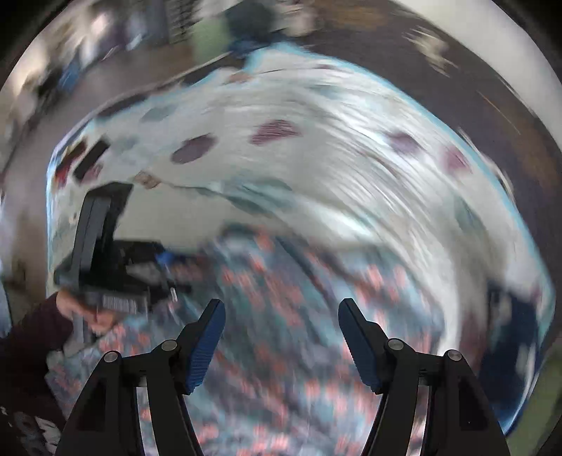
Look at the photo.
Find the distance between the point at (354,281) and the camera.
23.8 centimetres
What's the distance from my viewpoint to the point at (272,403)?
18.2 centimetres
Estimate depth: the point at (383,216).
29.3 centimetres
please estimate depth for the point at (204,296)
20.8 centimetres
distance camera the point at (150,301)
15.7 centimetres
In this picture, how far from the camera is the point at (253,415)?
17.4 centimetres
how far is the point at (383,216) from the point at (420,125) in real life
39.3 centimetres
